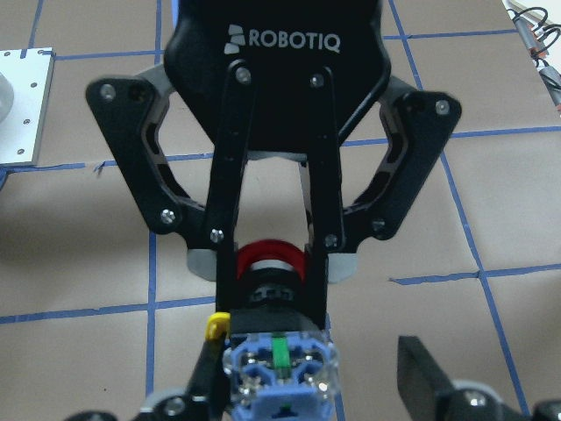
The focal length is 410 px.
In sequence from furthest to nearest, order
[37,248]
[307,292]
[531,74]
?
[531,74], [37,248], [307,292]

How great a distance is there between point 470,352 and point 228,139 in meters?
0.53

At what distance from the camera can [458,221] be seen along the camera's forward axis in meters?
0.63

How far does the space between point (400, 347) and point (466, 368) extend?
1.533 feet

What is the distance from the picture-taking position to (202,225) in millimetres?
157

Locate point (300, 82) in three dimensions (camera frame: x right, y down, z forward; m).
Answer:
(0.006, -0.046, 0.148)

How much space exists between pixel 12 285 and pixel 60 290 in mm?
69

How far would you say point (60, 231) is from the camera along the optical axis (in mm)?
613

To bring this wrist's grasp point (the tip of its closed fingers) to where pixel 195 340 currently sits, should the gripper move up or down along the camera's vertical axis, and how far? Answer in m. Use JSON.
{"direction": "down", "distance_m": 0.118}

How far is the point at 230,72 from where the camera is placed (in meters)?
0.14

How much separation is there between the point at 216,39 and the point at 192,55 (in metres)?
0.01

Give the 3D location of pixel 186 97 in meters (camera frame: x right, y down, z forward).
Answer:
(-0.035, -0.041, 0.149)

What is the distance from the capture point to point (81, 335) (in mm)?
549

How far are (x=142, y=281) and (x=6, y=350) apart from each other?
7.58 inches

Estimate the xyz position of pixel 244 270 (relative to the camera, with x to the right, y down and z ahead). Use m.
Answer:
(-0.016, 0.026, 0.175)

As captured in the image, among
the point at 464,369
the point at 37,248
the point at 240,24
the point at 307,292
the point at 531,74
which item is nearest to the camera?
the point at 240,24

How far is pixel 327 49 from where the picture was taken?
0.14 meters

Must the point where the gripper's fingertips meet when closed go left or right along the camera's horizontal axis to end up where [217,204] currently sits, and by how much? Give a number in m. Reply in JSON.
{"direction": "left", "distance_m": 0.036}

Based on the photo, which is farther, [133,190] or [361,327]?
[361,327]

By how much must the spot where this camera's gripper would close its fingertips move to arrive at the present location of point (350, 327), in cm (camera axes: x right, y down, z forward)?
(8.1, 10.3, 40.0)

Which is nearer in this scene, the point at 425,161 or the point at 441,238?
the point at 425,161

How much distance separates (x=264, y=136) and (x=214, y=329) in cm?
7.6

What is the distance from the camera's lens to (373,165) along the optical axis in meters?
0.67

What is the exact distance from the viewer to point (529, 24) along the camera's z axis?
2.800ft

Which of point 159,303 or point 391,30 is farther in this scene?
point 391,30

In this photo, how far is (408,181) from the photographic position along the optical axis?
16.0 cm

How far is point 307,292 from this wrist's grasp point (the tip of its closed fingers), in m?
0.03
